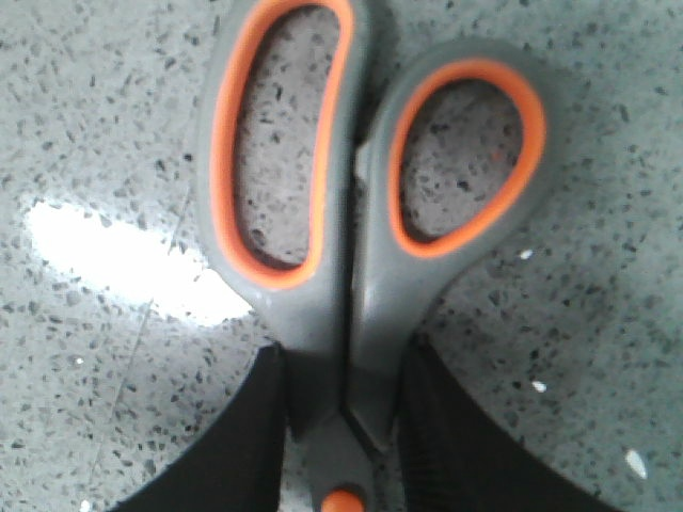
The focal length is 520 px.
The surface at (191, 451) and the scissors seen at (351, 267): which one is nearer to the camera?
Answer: surface at (191, 451)
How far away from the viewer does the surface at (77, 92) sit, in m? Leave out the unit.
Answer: 0.122
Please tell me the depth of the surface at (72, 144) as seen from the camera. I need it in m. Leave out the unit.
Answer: 0.123
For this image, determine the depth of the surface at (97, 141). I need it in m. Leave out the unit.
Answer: 0.123
